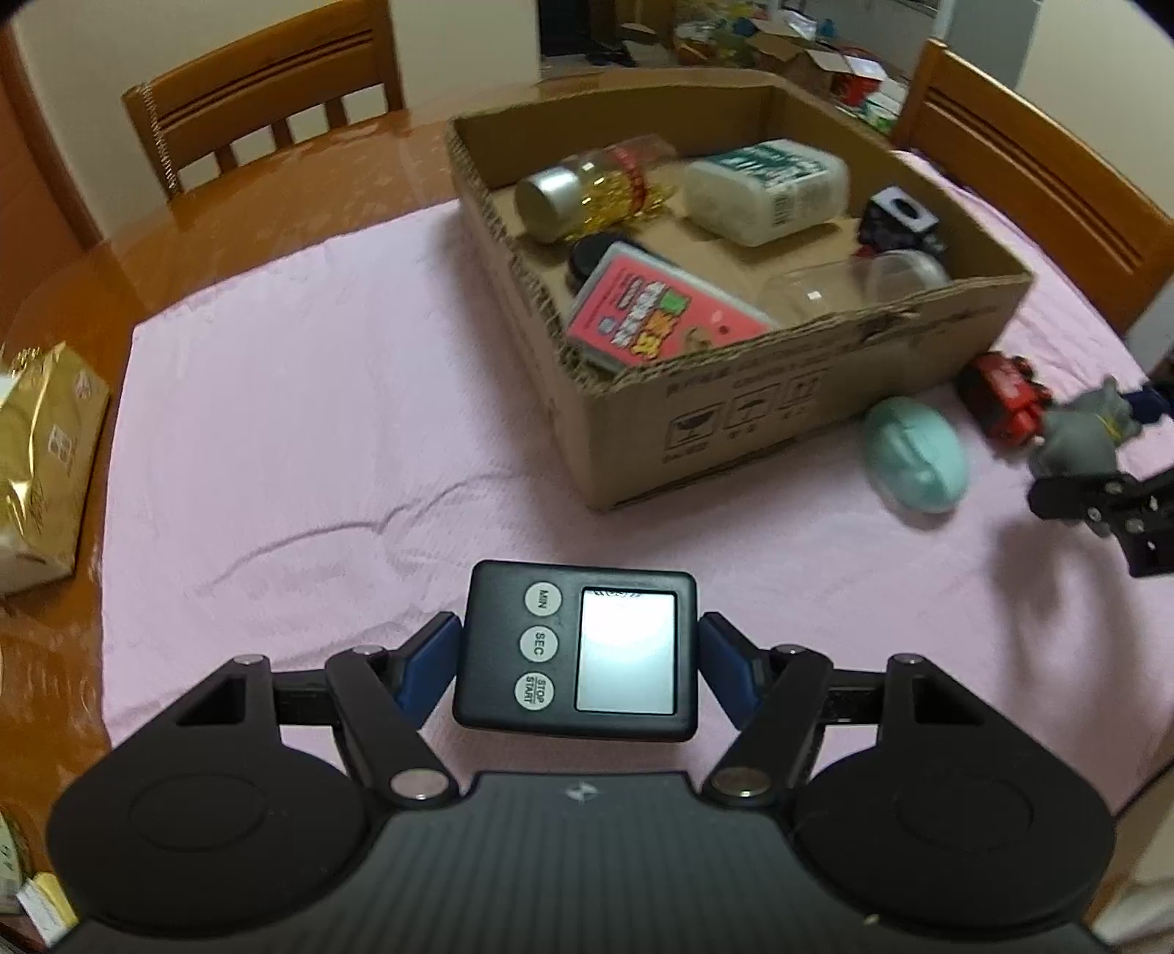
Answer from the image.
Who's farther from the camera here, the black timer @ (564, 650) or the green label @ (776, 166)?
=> The green label.
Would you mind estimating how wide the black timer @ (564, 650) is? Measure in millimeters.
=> 63 millimeters.
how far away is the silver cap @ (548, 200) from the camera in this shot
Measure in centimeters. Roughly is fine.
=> 25 centimeters.
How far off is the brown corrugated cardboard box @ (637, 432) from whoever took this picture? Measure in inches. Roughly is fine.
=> 7 inches.
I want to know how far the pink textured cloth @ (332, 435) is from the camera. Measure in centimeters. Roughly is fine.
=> 24 centimeters.
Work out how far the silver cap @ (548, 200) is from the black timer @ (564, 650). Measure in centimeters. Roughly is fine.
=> 22 centimeters.
